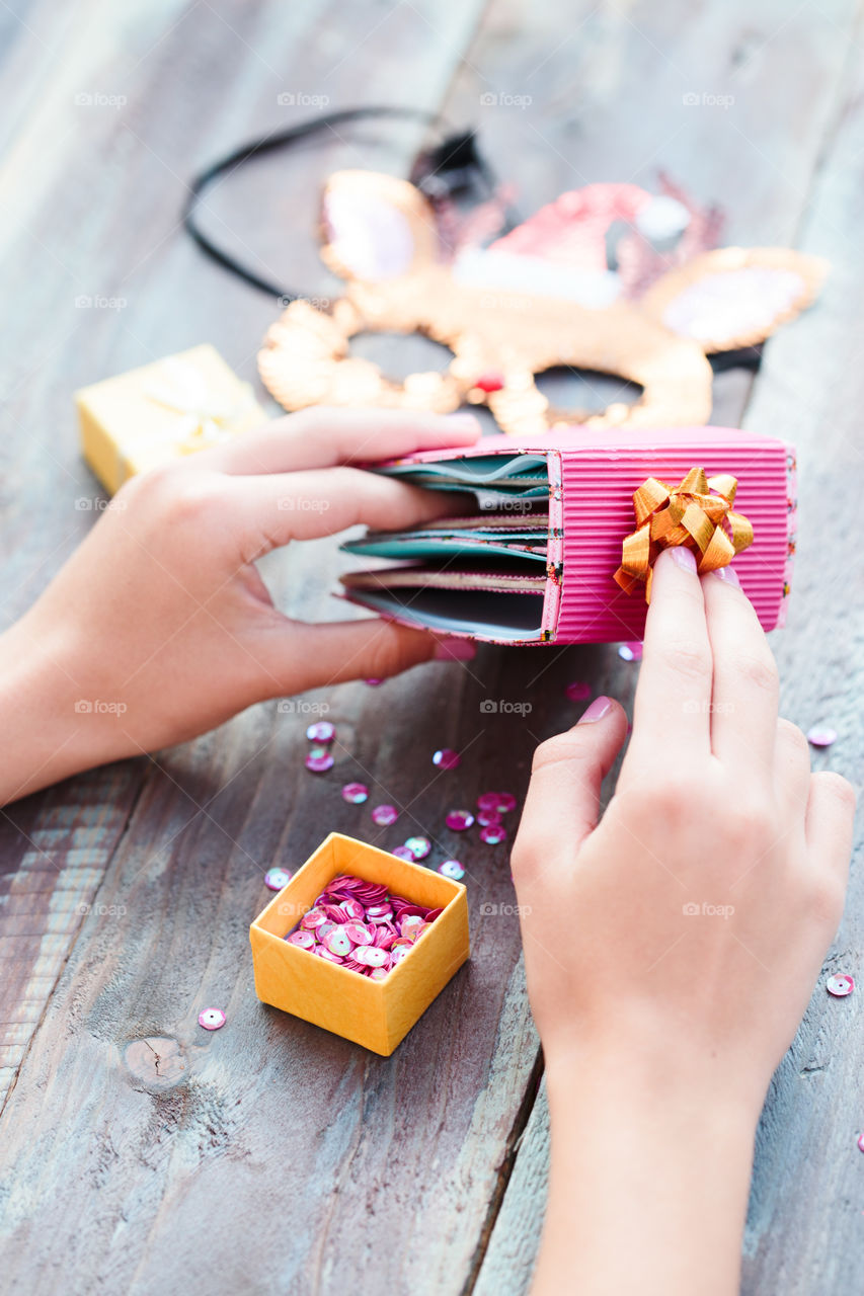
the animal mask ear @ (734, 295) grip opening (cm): 4
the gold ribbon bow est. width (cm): 4
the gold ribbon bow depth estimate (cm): 47
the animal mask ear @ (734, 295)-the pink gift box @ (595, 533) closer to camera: pink gift box
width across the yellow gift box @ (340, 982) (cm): 6
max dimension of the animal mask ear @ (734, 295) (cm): 7
